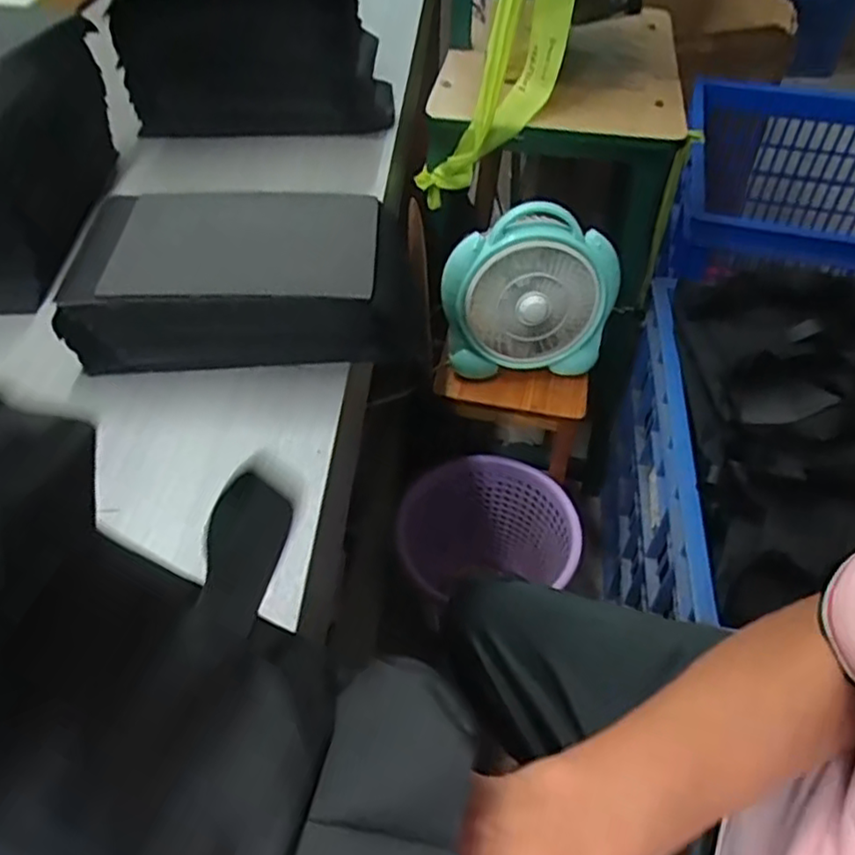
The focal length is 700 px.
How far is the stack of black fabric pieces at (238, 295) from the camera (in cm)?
62.7
